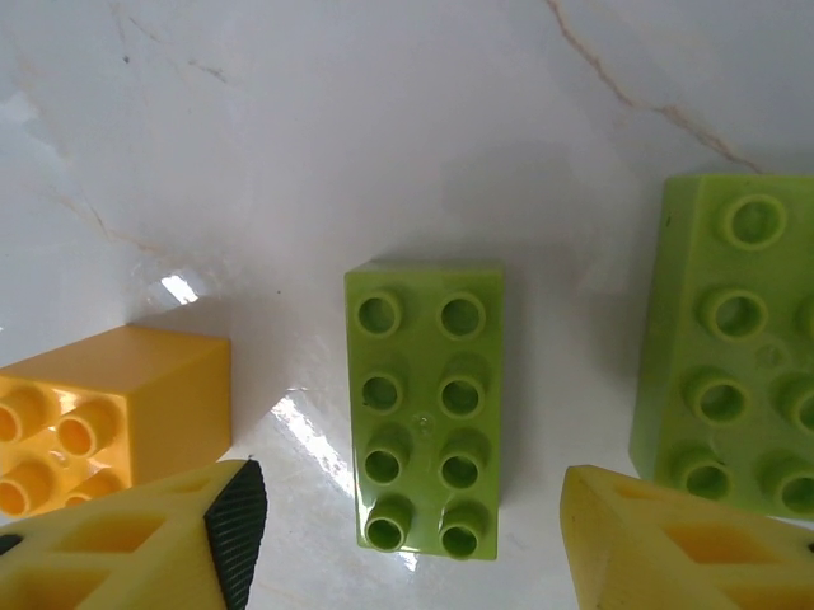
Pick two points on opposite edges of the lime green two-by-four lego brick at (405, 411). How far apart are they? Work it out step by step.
True size ≈ 3.1 cm
Edge pixels: (351, 411), (500, 411)
Size in the image = 500 - 351 = 149 px
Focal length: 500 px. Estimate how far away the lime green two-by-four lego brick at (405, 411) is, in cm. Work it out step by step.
Depth = focal length × true size / size in the image = 500 × 3.1 / 149 = 10.4 cm
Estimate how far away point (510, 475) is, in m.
0.12
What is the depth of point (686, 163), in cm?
10.2
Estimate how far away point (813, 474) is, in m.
0.09
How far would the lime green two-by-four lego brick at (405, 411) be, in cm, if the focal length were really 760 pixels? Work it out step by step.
Depth = focal length × true size / size in the image = 760 × 3.1 / 149 = 15.8 cm
